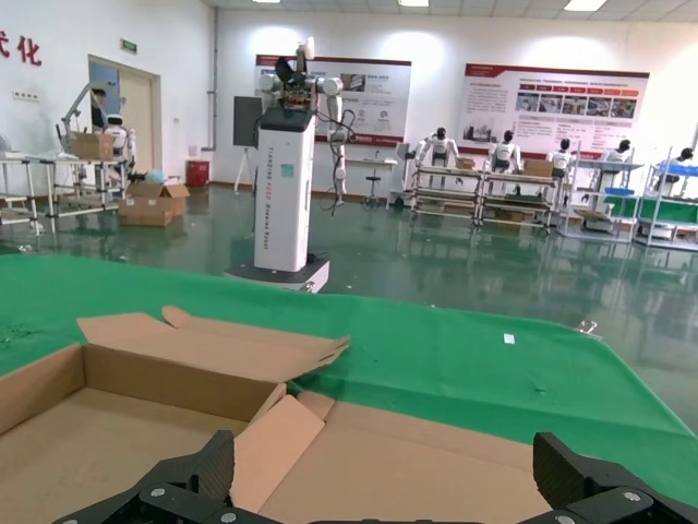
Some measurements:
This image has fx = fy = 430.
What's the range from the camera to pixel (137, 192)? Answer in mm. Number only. 4868
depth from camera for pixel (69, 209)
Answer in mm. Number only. 4870
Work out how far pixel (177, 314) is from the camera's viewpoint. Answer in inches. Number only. 27.3
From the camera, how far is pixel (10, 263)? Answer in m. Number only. 0.863
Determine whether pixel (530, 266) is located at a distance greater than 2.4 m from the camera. Yes.
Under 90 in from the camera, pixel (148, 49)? No.
